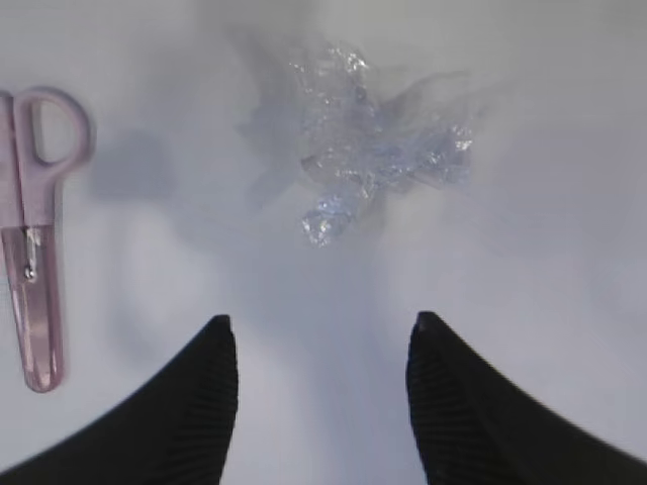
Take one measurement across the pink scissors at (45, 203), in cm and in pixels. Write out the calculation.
Real size ≈ 12.7 cm
Opposite edges: (45, 88), (45, 391)
Size in pixels = 391 - 88 = 303 px
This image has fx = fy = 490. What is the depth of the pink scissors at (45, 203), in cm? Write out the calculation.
Depth = focal length · real size / size in pixels = 490 · 12.7 / 303 = 20.5 cm
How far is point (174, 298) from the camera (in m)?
0.220
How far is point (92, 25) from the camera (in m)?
0.208
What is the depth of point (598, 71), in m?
0.238
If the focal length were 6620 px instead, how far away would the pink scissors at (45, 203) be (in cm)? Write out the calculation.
Depth = focal length · real size / size in pixels = 6620 · 12.7 / 303 = 277.5 cm
